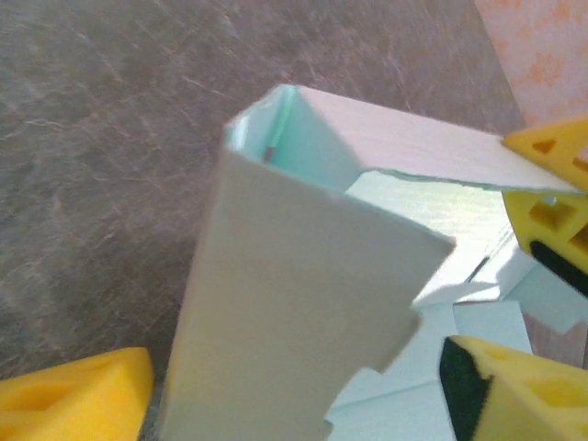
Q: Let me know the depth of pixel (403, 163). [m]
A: approximately 0.079 m
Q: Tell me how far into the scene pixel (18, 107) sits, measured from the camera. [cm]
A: approximately 12.2 cm
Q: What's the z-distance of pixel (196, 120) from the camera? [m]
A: approximately 0.166 m
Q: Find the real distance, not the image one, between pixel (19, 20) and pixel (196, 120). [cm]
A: approximately 7.0 cm
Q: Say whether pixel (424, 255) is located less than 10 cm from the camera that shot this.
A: yes
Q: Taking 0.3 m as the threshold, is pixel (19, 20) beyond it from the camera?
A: no
